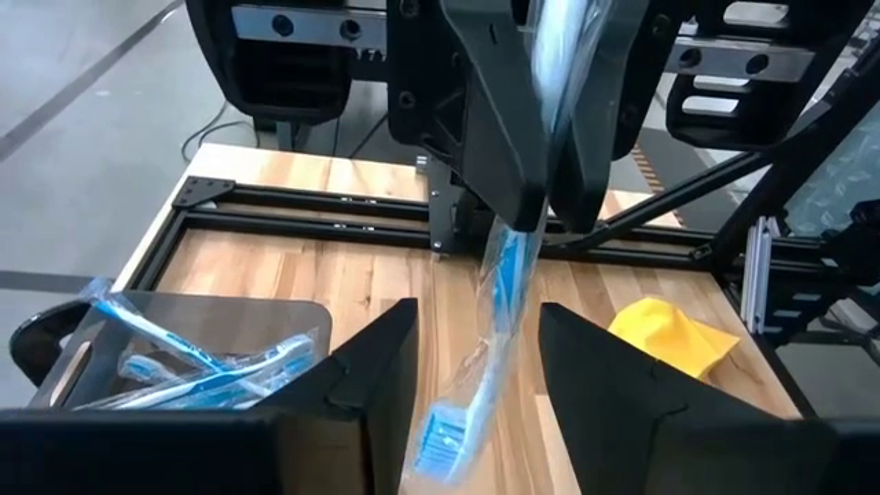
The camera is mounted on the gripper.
How far off is the bin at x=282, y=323 from the hand's fingertips? I need it in mm. Tell me briefly. roughly 337 millimeters
